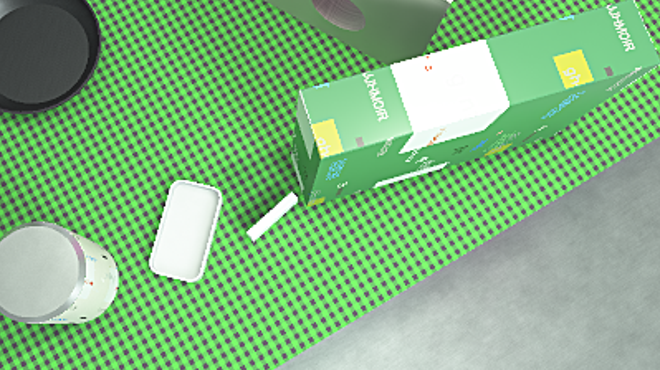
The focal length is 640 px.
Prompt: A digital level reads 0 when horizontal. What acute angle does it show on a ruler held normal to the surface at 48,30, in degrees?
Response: 90

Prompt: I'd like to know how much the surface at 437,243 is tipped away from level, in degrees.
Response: 0

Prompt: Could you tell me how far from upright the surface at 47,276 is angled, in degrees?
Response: 90

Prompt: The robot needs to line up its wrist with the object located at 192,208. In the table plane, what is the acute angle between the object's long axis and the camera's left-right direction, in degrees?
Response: 77

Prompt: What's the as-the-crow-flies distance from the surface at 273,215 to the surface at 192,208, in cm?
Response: 8

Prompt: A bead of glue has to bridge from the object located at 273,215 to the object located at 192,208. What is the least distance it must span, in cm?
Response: 3

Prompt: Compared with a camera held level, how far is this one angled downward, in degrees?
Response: 77

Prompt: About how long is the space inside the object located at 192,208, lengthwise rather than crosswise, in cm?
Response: 8

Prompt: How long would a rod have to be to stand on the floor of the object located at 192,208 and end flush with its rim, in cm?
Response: 1

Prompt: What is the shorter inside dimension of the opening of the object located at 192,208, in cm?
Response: 4

